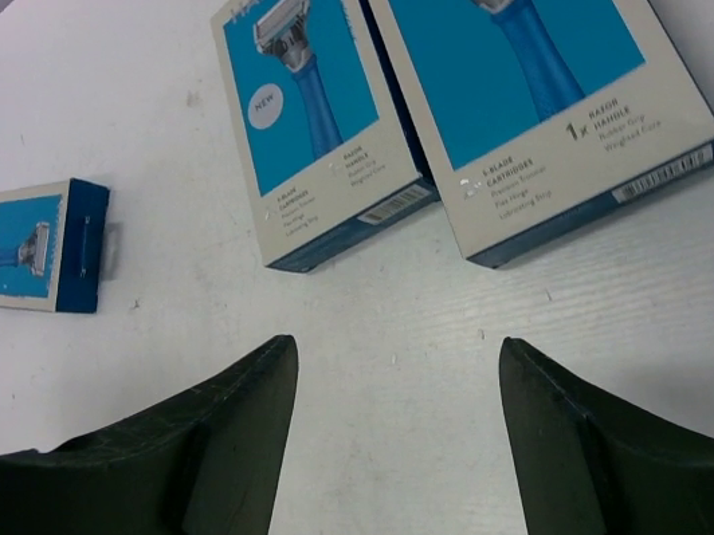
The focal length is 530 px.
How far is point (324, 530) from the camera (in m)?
0.30
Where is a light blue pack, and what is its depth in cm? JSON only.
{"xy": [557, 105], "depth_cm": 22.2}
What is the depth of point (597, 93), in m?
0.21
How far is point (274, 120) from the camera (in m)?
0.31
